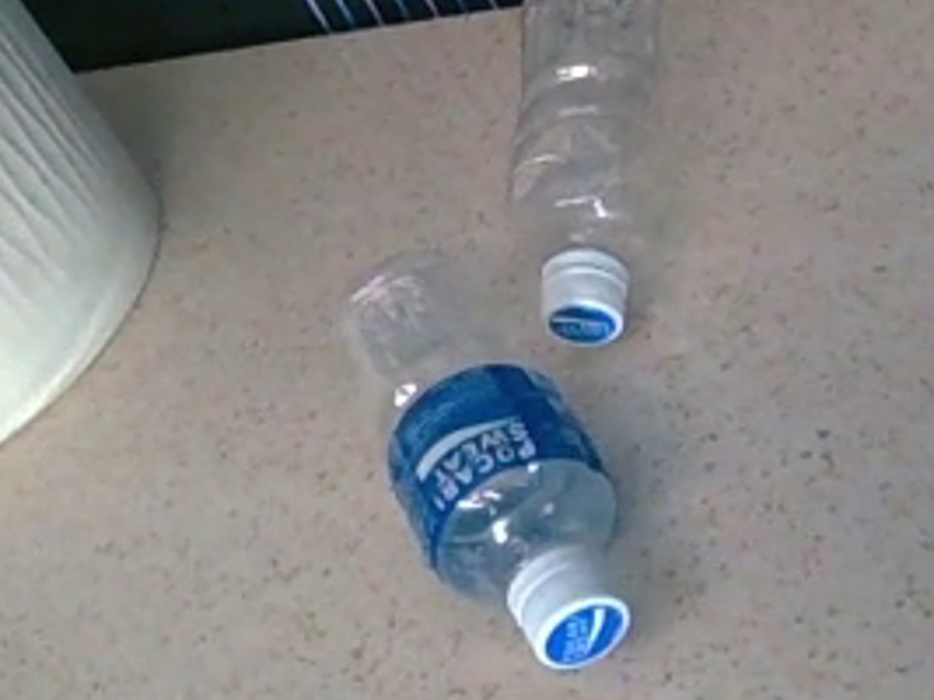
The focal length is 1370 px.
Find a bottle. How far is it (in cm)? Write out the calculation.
Position in the image: (505, 495)
Edges: (401, 507), (576, 419)
Span in the image = sqrt((576 - 401)**2 + (507 - 419)**2) = 196 px
Real span ~ 6.1 cm
Depth = focal length * real span / span in the image = 1370 * 6.1 / 196 = 42.6 cm
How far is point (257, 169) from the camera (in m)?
0.70
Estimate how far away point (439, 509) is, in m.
0.41
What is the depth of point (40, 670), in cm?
51.5
